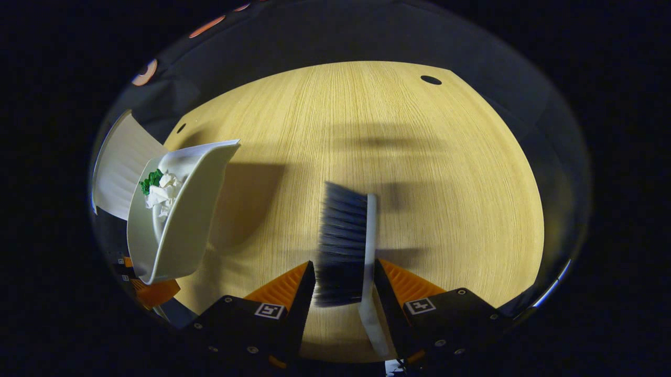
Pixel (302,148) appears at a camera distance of 21 cm.
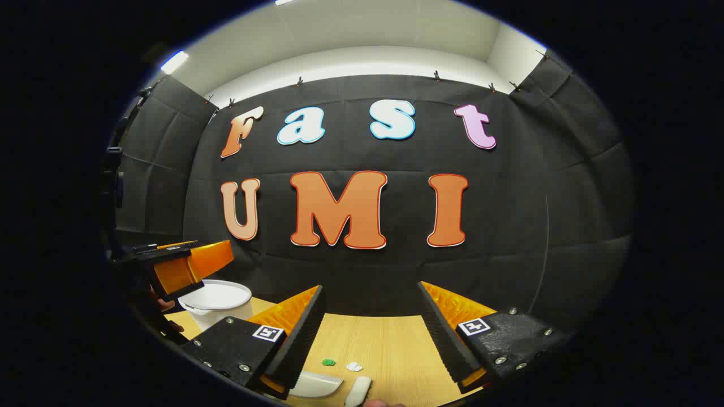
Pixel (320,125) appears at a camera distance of 66 cm.
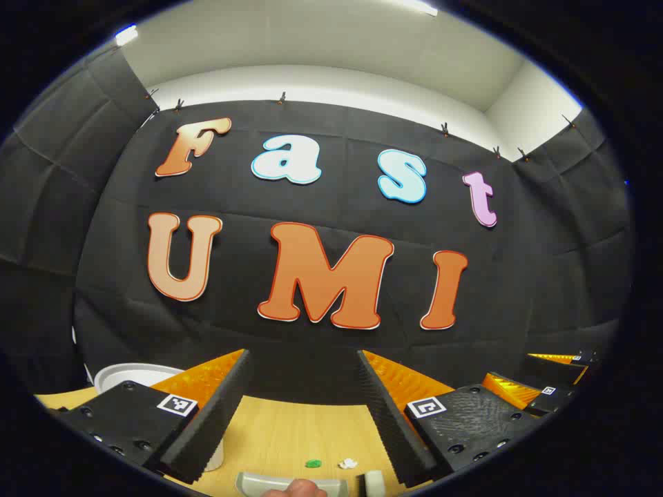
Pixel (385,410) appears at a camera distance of 7 cm.
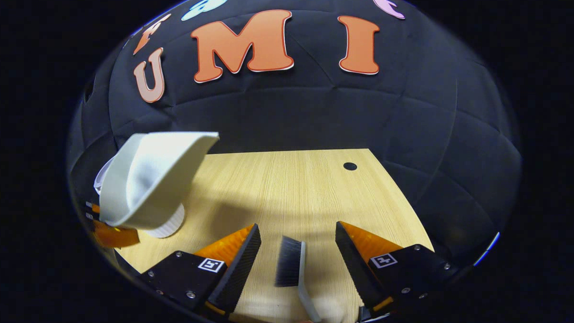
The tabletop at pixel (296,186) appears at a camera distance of 41 cm.
